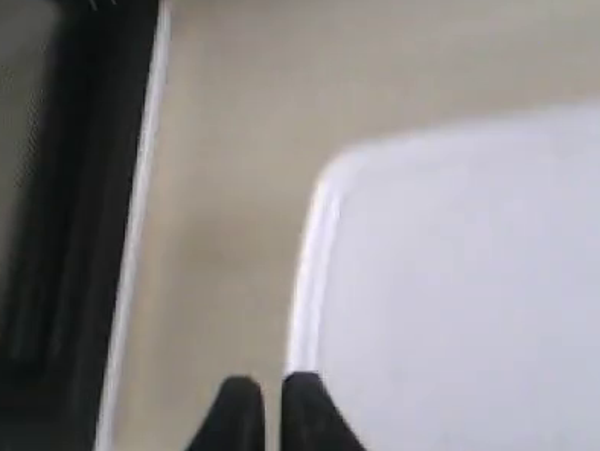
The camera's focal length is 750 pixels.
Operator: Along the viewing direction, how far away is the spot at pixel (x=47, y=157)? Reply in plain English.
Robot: The estimated depth of the spot at pixel (x=47, y=157) from the camera is 447 millimeters.
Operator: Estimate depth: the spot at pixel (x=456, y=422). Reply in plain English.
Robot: From the lens, the spot at pixel (x=456, y=422) is about 292 millimeters away.
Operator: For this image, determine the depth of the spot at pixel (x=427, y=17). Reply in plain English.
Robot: The range from the camera to the spot at pixel (x=427, y=17) is 373 millimeters.
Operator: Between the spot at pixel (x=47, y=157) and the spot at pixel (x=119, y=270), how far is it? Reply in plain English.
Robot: Taking depth into account, the spot at pixel (x=119, y=270) and the spot at pixel (x=47, y=157) are 81 millimeters apart.
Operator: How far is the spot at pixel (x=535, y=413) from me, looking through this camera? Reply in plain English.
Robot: The distance from the camera to the spot at pixel (x=535, y=413) is 277 millimeters.
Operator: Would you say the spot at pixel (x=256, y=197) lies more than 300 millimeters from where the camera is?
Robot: yes
